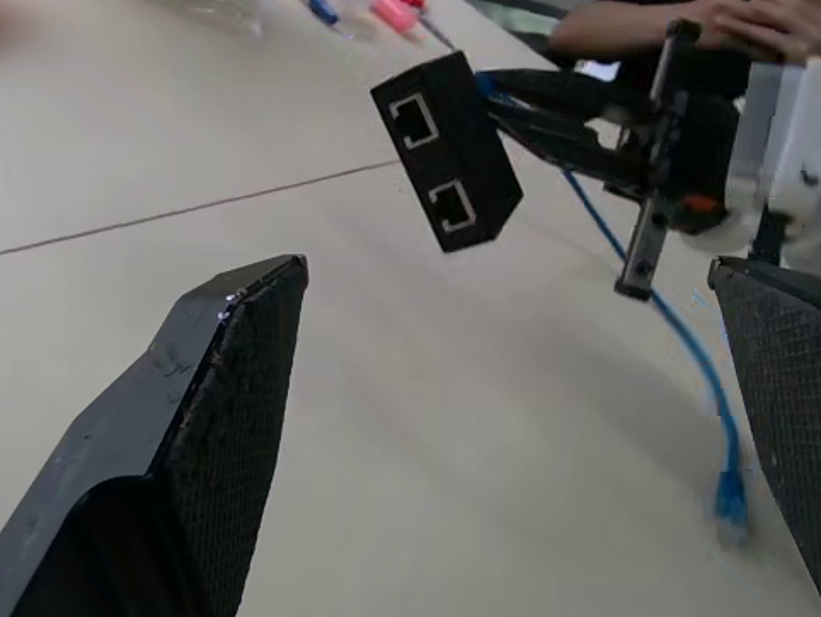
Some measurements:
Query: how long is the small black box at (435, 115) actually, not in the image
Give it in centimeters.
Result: 6.8
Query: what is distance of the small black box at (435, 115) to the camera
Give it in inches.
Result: 9.4
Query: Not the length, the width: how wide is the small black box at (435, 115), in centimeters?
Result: 3.6
